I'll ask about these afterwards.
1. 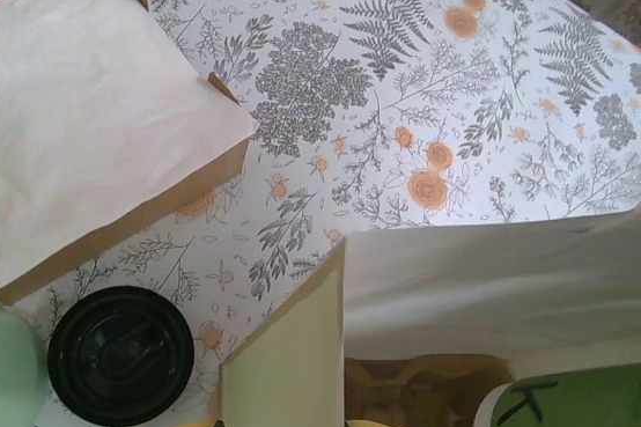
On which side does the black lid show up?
left
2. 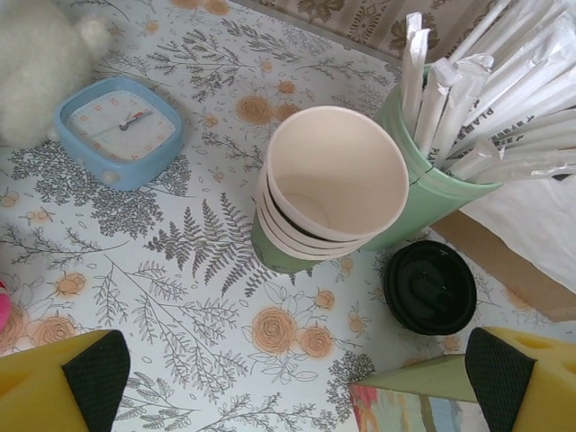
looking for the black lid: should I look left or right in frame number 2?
right
